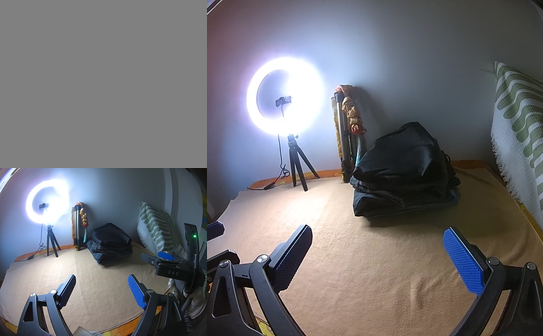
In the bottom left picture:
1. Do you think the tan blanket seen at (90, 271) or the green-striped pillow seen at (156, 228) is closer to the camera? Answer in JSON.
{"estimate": "tan blanket"}
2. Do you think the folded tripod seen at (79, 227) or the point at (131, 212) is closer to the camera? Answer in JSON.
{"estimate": "folded tripod seen at (79, 227)"}
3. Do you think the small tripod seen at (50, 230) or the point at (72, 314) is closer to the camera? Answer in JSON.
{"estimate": "point at (72, 314)"}
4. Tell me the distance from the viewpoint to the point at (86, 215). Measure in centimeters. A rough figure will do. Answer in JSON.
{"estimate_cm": 44}
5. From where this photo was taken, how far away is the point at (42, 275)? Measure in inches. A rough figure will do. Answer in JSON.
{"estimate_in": 12}
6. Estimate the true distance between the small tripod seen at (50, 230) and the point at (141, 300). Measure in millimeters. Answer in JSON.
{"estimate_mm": 490}
